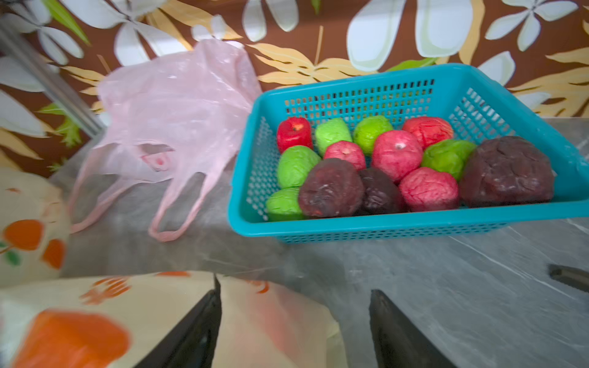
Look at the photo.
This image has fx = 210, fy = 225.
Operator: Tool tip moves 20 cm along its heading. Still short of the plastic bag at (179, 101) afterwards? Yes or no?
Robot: yes
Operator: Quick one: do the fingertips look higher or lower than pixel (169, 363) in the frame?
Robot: In the frame, the fingertips appear higher than pixel (169, 363).
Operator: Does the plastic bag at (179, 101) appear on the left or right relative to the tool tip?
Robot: I'd say left.
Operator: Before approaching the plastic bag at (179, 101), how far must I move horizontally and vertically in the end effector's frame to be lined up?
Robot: It's 20.7 cm to the left and 4.5 cm up in the gripper's frame.
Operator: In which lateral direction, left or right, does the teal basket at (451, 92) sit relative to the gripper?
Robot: I'm going with right.
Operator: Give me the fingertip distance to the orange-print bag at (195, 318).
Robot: 4.2 cm.
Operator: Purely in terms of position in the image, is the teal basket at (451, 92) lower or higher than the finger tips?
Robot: The teal basket at (451, 92) is higher in the image.
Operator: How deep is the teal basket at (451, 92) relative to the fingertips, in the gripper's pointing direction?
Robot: 30.5 cm or so.
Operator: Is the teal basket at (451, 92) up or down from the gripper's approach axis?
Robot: It's up.
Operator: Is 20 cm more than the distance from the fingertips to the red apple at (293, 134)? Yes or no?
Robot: no
